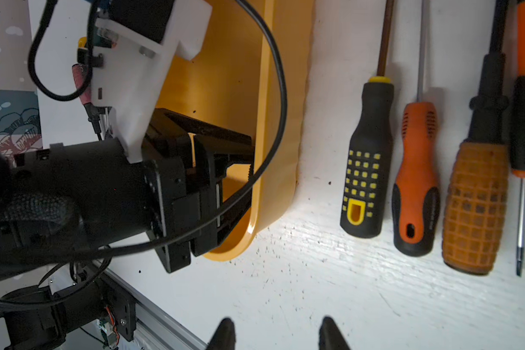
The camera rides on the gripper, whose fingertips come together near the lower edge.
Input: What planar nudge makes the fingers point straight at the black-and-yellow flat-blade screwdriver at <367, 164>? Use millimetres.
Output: right 56 millimeters and up 12 millimeters
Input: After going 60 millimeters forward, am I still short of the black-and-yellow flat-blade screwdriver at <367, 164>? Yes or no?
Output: yes
